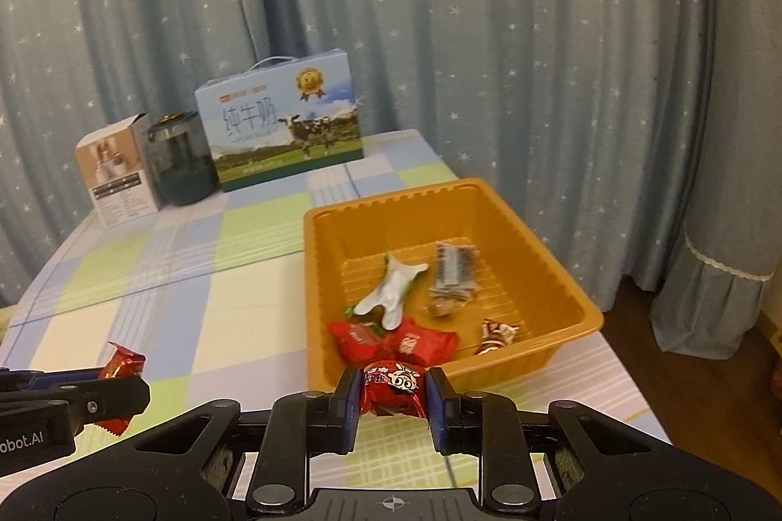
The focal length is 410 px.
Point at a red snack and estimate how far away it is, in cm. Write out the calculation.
Position in the image: (391, 388)
Edges: (393, 415), (395, 361)
Size in pixels = √((395 - 393)² + (415 - 361)²) = 54 px
Physical size ≈ 1.9 cm
Depth = focal length · physical size / size in pixels = 410 · 1.9 / 54 = 14.4 cm
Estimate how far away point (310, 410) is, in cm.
9.2
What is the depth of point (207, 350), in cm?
39.6
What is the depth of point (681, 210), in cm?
116.0
